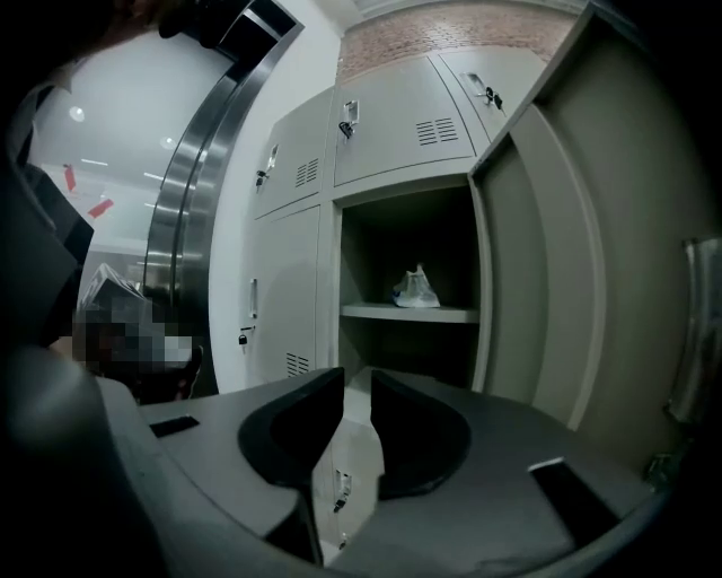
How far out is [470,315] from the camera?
0.799 ft

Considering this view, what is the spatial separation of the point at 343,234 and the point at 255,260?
26.0cm

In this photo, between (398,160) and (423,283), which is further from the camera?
(423,283)

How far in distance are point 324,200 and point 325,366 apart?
330 millimetres

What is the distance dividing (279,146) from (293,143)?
88 mm

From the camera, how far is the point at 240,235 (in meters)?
0.472

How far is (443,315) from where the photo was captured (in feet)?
0.865

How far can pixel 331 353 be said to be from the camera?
0.310 m

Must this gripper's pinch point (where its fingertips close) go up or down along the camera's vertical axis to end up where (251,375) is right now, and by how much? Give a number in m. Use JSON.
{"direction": "down", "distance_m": 0.219}

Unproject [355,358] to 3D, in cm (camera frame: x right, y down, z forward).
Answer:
(-0.7, 19.9, 44.9)

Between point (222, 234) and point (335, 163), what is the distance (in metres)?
0.384

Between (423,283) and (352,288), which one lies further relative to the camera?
(352,288)

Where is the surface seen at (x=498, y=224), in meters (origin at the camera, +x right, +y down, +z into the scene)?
(0.179, -0.080, 0.175)

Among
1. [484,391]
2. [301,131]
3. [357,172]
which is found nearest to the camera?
[484,391]

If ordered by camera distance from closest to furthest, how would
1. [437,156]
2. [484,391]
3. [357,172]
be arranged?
[484,391], [437,156], [357,172]

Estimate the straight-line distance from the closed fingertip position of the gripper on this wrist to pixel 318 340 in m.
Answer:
0.226

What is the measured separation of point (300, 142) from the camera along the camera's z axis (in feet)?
1.247

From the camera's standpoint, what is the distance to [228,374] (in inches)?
16.22

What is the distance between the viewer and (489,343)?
188 millimetres

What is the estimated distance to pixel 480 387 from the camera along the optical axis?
0.187 meters

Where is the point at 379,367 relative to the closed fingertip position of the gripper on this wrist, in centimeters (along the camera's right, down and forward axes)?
(7.5, 20.8, 40.8)

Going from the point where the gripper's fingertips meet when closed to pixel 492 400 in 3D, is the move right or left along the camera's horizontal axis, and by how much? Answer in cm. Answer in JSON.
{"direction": "right", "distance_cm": 6.3}

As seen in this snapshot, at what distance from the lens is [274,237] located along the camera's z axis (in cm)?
39.3

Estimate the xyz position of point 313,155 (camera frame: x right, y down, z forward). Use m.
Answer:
(-0.111, -0.323, 0.351)

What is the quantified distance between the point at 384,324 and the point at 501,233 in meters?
0.537

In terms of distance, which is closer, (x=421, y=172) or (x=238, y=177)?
(x=421, y=172)

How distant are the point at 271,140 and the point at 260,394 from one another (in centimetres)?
75.4
